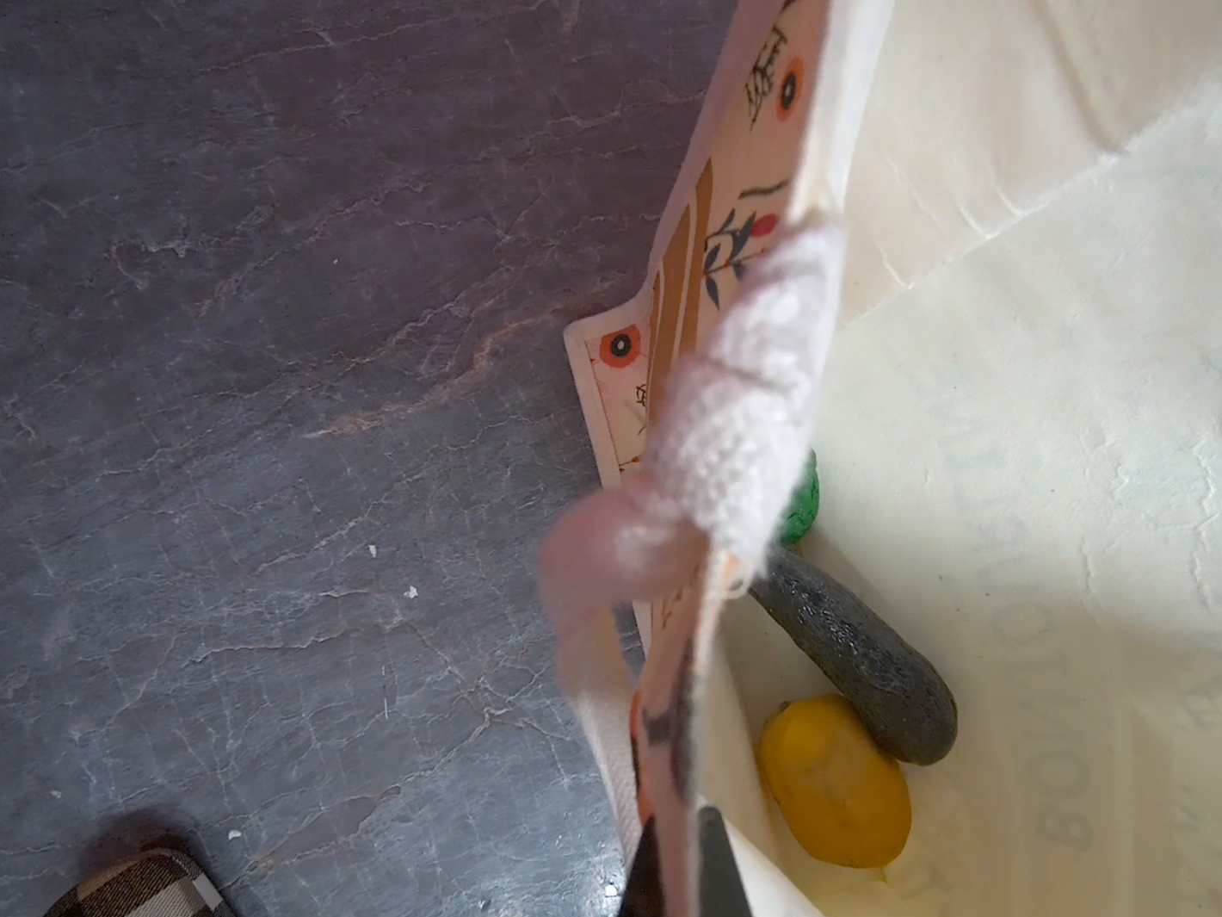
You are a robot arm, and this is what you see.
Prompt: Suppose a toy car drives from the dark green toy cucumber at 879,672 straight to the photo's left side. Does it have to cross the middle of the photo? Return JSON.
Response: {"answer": "yes"}

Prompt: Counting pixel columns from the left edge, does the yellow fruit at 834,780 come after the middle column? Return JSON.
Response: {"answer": "yes"}

